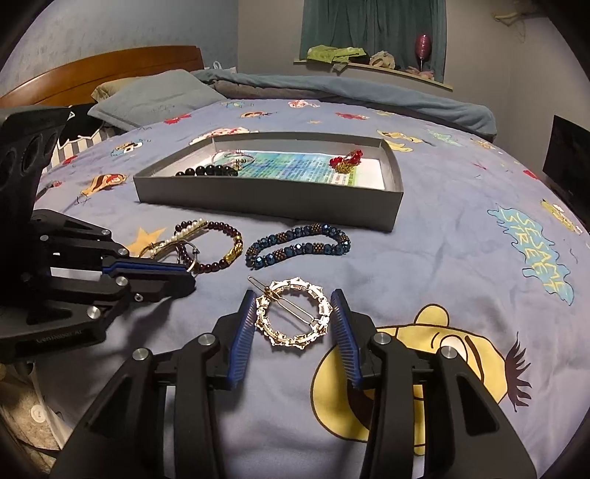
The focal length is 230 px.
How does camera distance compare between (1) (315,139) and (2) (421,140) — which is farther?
(2) (421,140)

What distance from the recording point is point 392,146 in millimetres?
394

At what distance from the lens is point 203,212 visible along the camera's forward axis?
20.6 centimetres

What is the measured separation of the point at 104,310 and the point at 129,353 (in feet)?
0.162

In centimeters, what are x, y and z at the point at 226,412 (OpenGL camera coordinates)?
(-3.1, -8.1, -8.3)

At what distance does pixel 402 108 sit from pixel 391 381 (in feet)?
3.999

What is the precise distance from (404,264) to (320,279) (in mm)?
55

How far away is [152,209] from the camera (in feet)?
0.712

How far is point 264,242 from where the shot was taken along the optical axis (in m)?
0.163

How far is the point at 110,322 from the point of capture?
7.4 centimetres

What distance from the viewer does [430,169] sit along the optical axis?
0.300m

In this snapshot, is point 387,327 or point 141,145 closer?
point 387,327

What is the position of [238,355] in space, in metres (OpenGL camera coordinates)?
(-0.020, -0.043, -0.076)

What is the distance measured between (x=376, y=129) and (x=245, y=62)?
227.7 cm

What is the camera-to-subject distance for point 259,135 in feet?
1.114

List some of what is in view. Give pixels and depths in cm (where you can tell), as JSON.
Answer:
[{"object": "blue cartoon bedspread", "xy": [461, 258], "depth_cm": 14.0}, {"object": "wooden headboard", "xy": [103, 70]}, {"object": "black bead bracelet", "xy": [207, 170]}, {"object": "round gold hair clip", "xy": [293, 313], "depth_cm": 11.9}, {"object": "grey box", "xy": [391, 192], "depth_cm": 15.0}, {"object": "blue beaded bracelet", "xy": [299, 245]}]

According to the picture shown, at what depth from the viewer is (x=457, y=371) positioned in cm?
5.2

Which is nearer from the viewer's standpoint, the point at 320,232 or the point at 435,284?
the point at 435,284
